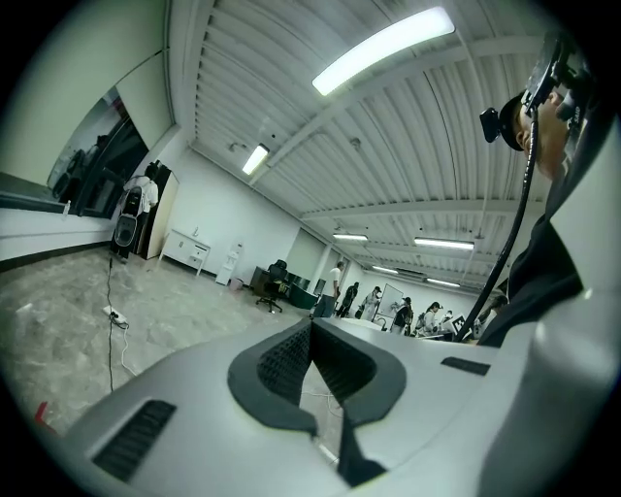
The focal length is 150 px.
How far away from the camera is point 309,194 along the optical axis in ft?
11.909

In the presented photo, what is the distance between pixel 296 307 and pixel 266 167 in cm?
423.2

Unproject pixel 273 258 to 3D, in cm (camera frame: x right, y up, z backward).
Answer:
(-127.2, -35.6, -471.3)

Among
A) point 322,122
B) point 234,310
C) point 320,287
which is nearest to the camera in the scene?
point 322,122

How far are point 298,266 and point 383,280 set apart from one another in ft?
10.753

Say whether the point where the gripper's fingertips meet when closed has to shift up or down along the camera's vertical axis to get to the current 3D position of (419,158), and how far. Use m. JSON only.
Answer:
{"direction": "up", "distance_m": 1.230}

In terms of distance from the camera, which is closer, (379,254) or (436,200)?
(436,200)

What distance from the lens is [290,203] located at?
458.2cm

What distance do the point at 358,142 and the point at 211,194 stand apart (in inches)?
148.17

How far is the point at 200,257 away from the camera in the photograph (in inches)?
112.47

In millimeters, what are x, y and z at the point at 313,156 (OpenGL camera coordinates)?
(34, 1585, -2308)

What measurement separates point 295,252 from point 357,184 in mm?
3389

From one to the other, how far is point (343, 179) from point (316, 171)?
0.553m

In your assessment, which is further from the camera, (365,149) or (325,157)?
(325,157)

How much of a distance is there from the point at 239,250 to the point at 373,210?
11.255ft

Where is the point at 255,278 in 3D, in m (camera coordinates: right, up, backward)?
(-1.650, -0.890, -4.101)

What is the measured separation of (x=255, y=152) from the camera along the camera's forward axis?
2111mm

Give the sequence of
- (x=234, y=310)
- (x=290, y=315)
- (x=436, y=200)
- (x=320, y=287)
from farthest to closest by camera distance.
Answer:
1. (x=320, y=287)
2. (x=290, y=315)
3. (x=234, y=310)
4. (x=436, y=200)

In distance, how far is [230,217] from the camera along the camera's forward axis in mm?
3789

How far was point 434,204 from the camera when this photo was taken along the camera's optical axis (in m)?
1.966

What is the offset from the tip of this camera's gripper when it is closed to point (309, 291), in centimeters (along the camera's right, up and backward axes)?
(-12.3, -171.8, -565.7)

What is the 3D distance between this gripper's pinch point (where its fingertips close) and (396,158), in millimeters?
2322

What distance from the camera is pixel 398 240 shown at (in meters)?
3.865

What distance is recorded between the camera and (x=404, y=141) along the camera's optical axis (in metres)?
1.395

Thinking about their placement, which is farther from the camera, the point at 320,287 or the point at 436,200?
the point at 320,287

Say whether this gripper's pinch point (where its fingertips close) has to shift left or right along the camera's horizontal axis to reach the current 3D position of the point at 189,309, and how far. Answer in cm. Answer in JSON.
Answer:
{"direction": "left", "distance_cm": 171.1}

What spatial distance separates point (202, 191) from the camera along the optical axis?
3.237 meters
